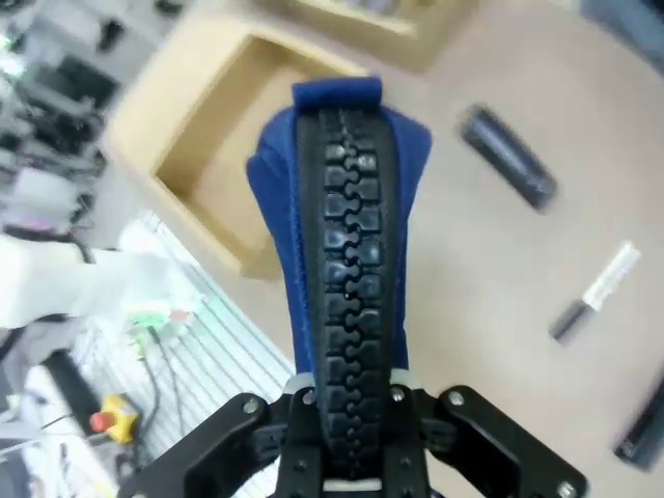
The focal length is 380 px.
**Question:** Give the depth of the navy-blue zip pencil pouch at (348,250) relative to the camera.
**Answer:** 8.4 cm

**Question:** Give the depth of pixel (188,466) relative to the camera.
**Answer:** 8.1 cm

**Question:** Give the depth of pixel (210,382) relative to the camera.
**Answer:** 61.1 cm

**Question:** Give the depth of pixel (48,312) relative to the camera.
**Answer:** 42.1 cm

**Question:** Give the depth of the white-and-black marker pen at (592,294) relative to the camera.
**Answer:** 32.2 cm

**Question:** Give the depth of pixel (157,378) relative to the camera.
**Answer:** 64.6 cm

